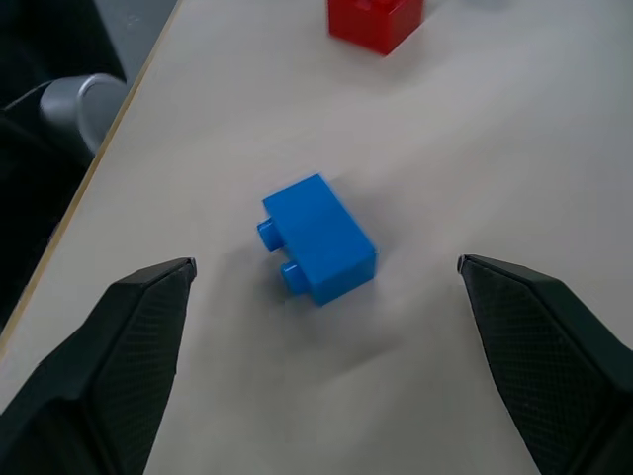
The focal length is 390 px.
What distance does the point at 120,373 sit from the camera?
0.199 ft

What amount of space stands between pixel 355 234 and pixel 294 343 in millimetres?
33

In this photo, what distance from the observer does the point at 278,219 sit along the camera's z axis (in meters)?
0.108

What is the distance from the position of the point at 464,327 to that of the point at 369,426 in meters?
0.034

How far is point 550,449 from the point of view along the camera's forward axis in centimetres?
6.6

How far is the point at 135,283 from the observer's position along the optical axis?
0.239ft

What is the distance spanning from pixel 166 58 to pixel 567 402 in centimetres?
19.2

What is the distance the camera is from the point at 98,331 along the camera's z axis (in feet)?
0.206

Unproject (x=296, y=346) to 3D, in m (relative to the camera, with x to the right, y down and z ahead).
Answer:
(-0.004, 0.029, 0.102)

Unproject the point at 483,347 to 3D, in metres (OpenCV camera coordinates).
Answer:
(0.042, 0.028, 0.096)

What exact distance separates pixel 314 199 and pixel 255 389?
2.06 inches

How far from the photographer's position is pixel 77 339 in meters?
0.061

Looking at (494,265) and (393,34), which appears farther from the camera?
(393,34)

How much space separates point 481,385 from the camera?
0.293 ft

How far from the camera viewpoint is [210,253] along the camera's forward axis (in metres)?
0.120

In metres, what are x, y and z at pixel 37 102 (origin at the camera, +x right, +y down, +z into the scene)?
(-0.227, -0.109, 0.320)

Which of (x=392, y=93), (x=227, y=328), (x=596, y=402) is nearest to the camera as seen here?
(x=596, y=402)

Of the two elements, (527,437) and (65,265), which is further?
(65,265)

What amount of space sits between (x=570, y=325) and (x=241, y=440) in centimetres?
7.1

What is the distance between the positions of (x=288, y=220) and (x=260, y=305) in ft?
0.082

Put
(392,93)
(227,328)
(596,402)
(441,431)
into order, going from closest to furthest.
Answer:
(596,402) → (441,431) → (227,328) → (392,93)

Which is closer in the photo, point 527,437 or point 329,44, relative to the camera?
point 527,437

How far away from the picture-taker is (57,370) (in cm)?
5.7
